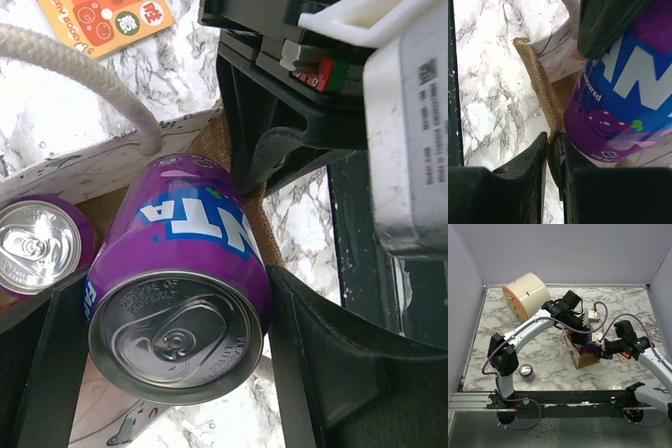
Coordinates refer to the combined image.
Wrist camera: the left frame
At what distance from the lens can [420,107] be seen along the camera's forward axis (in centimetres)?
7.0

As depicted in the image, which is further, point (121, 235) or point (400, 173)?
point (121, 235)

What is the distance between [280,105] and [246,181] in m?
0.060

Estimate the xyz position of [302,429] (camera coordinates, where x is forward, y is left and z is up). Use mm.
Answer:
(93, -20, -52)

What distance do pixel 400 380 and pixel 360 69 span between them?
0.249 ft

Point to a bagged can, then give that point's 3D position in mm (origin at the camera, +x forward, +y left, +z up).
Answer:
(33, 244), at (202, 109, -12)

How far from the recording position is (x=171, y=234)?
11.2cm

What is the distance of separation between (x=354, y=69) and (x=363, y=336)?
0.065 m

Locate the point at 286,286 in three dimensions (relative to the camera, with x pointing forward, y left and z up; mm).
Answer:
(117, -19, -20)

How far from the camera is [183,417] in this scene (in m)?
0.332

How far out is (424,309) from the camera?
15.94 inches

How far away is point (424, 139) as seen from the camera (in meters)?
0.069

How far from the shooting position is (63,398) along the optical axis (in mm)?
101

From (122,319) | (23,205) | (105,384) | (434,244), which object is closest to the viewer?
(434,244)

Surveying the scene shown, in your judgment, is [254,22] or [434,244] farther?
[254,22]

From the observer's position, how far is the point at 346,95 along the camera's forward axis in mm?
100

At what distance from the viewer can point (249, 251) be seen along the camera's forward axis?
0.394ft

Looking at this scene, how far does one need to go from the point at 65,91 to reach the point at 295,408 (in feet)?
1.056
